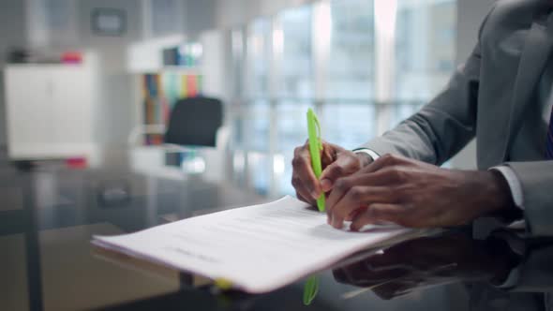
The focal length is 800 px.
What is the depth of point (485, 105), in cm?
123.4
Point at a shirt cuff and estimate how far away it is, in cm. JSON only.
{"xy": [512, 185], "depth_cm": 89.5}
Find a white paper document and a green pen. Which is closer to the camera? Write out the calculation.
White paper document: pixel (250, 244), depth: about 84.4 cm
Green pen: pixel (315, 151), depth: about 102.9 cm
Compare the depths: 84.4 < 102.9
Closer: white paper document
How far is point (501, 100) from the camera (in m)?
1.217
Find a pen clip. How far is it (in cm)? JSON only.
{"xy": [318, 132], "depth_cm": 107.8}
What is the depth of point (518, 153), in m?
1.178
